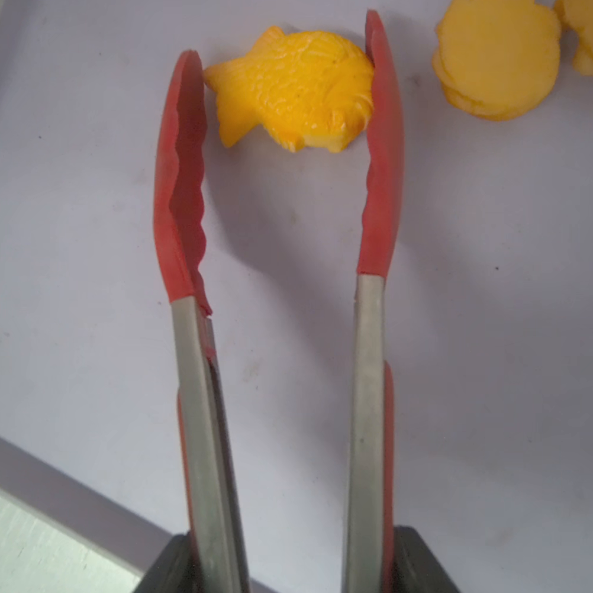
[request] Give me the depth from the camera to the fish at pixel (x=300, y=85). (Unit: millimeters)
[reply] It's about 128 mm away.
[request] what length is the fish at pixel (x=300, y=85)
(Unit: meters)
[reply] 0.054 m end to end.
